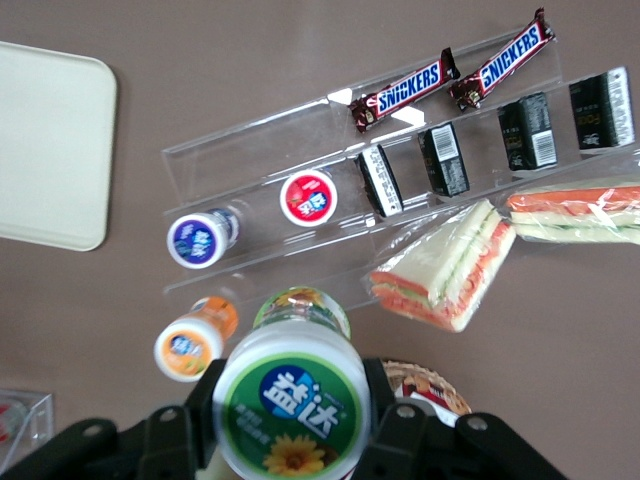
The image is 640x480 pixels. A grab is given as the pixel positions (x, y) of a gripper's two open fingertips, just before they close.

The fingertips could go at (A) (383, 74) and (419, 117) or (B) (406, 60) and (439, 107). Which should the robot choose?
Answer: B

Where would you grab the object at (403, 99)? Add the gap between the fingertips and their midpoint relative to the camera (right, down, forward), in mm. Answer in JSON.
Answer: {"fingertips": [[382, 80], [442, 98]], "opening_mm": 81, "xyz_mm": [114, -196, 496]}

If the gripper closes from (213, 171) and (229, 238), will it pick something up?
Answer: No

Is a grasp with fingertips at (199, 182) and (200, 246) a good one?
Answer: No

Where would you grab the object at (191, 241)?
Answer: [[189, 204], [221, 269]]

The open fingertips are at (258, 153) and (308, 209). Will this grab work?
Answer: No

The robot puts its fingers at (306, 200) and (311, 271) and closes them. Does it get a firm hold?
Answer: No

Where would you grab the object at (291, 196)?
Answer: [[288, 167], [332, 226]]

